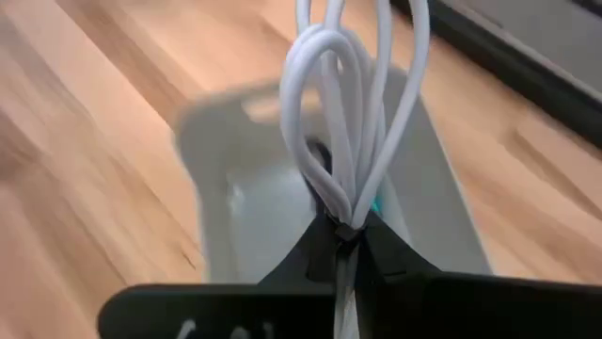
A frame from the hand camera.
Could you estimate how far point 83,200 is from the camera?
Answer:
24.0 cm
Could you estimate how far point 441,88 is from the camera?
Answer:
26.0 cm
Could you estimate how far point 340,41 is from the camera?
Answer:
8.0 cm
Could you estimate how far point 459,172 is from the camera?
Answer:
23.5 cm
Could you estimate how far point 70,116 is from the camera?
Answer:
26.6 cm
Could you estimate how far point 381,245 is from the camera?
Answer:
7.6 cm
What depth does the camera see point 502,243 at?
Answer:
21.6 cm
